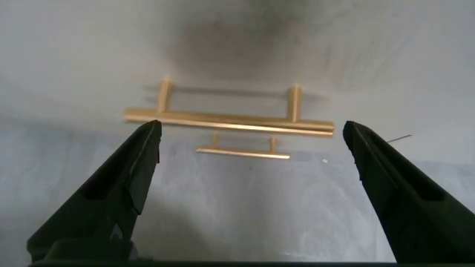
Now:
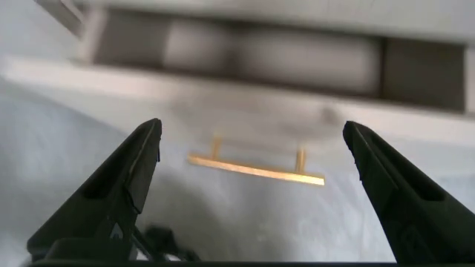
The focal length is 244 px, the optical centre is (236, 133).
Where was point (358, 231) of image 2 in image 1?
[371, 243]
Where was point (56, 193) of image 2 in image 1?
[15, 222]
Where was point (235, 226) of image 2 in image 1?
[226, 246]
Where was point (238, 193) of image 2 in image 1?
[227, 207]
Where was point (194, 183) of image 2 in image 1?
[175, 199]
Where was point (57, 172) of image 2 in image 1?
[16, 197]
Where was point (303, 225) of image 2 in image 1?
[306, 239]
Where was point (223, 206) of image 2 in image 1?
[210, 224]
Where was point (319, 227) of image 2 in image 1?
[324, 241]
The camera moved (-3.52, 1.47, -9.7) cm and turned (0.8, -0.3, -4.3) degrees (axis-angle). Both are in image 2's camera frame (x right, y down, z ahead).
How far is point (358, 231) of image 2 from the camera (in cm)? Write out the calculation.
Same point in image 1: (371, 243)
Lens distortion: small
Without the rotation = (371, 243) rotated by (-0.8, 0.3, 4.3) degrees = (365, 257)
Parallax in y = 257 - 231 = 26 px
Pixels from centre = 257 - 133 = 124 px
Depth = (focal length × move down - pixels from centre × move ahead) / parallax = (244 × 1.47 - 124 × (-9.7)) / 26 = (358.68 - (-1202.8)) / 26 = 1561.48 / 26 = 60.1 cm
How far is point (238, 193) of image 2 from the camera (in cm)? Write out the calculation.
Same point in image 1: (227, 207)
Lens distortion: small
Without the rotation = (227, 207) rotated by (-0.8, 0.3, 4.3) degrees = (223, 210)
Parallax in y = 210 - 193 = 17 px
Pixels from centre = 210 - 133 = 77 px
Depth = (focal length × move down - pixels from centre × move ahead) / parallax = (244 × 1.47 - 77 × (-9.7)) / 17 = (358.68 - (-746.9)) / 17 = 1105.58 / 17 = 65.0 cm
